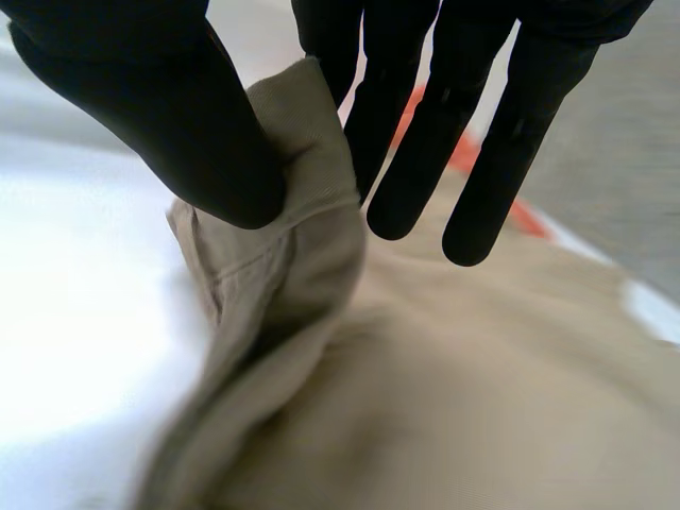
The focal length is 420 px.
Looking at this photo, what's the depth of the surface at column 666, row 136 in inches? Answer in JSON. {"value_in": 22.8}
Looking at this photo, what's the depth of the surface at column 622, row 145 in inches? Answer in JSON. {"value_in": 24.7}
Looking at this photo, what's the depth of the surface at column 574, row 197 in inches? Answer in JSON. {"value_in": 27.0}
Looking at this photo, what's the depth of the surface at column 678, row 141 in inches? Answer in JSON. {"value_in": 22.3}
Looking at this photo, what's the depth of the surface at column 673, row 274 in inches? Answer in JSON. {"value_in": 22.2}
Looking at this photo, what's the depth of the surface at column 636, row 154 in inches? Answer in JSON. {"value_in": 24.0}
